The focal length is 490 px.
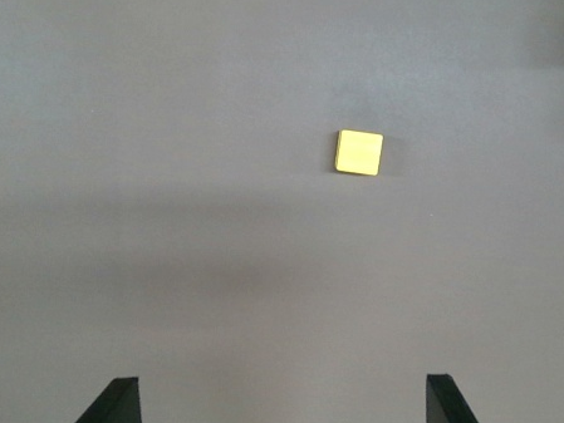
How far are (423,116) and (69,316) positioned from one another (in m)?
0.552

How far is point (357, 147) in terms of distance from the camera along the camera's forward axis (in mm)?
582

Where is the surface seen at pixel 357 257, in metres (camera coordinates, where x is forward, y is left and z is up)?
(0.650, -0.102, -0.062)

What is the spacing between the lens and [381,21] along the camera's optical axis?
0.596m

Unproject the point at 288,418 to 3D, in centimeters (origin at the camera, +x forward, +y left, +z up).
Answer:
(69.9, -1.0, -29.8)

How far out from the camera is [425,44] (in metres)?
0.597

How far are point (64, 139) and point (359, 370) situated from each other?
0.505 metres

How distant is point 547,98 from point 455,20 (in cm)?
15.5

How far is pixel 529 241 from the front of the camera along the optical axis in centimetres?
63.0

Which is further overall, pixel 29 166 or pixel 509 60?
pixel 29 166

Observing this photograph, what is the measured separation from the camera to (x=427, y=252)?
642 mm

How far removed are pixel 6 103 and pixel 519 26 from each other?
660mm

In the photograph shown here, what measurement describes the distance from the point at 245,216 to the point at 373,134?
0.656 feet

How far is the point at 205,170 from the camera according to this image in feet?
2.112

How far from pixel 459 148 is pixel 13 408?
0.724 m

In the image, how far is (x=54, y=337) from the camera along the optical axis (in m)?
0.700

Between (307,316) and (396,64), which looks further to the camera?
(307,316)

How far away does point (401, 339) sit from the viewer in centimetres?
66.6

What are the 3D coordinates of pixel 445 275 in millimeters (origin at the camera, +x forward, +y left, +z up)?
(646, -222, -87)

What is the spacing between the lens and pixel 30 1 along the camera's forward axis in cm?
62.1

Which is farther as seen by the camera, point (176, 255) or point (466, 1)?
point (176, 255)
